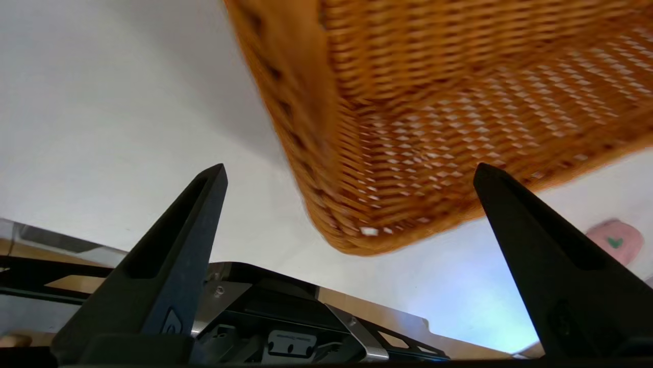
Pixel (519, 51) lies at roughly 8.2 in from the camera.
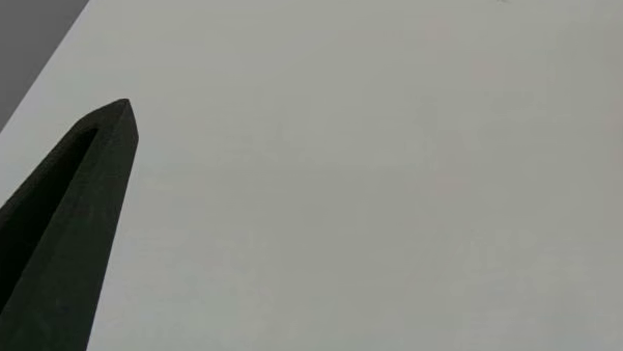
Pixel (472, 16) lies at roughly 22.4 in from the camera.
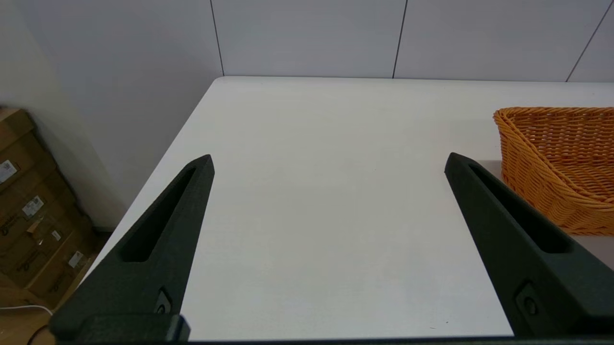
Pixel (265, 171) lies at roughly 17.7 in from the camera.
